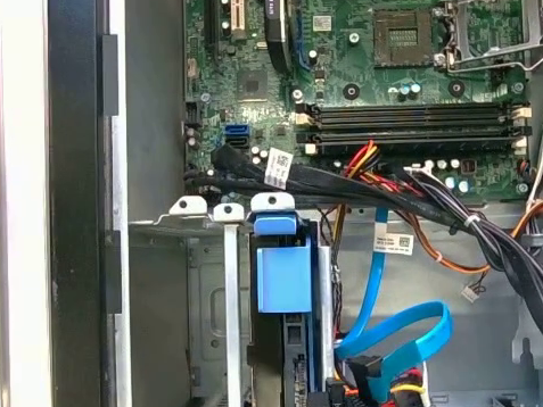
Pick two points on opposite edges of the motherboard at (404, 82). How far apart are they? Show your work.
Actual size ≈ 24.3 cm
Edges: (186, 82), (526, 82)
Size in the image = 526 - 186 = 340 px
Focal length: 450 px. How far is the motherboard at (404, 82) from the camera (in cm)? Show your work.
Distance = focal length * actual size / size in the image = 450 * 24.3 / 340 = 32.2 cm
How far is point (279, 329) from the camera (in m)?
0.184
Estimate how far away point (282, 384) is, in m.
0.184
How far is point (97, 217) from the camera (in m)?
0.166
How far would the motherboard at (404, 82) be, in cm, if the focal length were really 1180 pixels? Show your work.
Distance = focal length * actual size / size in the image = 1180 * 24.3 / 340 = 84.3 cm
